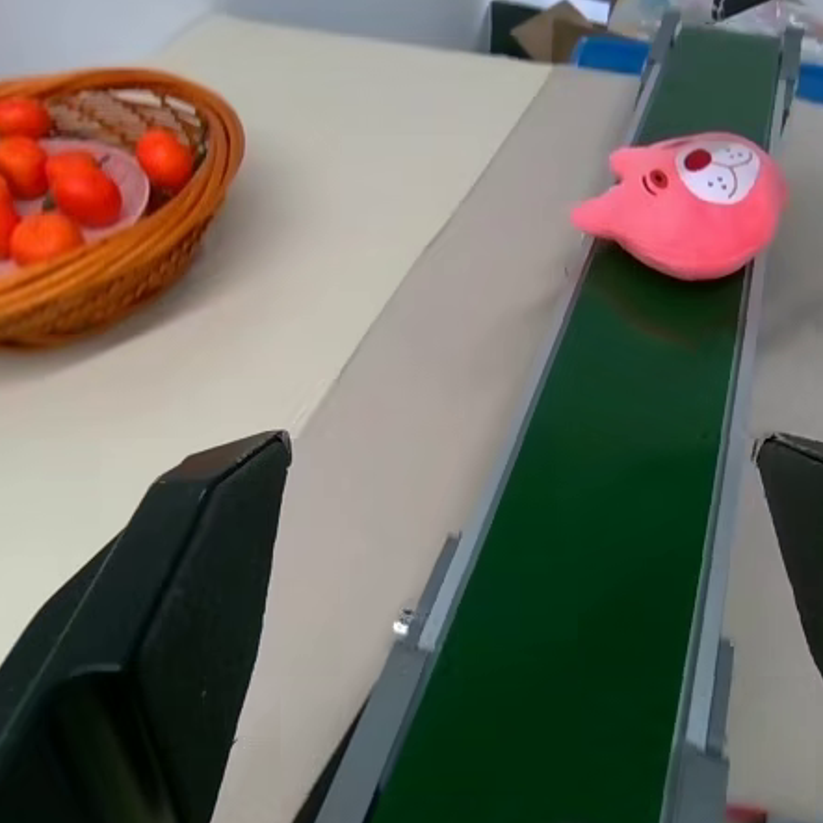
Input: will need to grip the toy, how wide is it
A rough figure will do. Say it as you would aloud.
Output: four inches
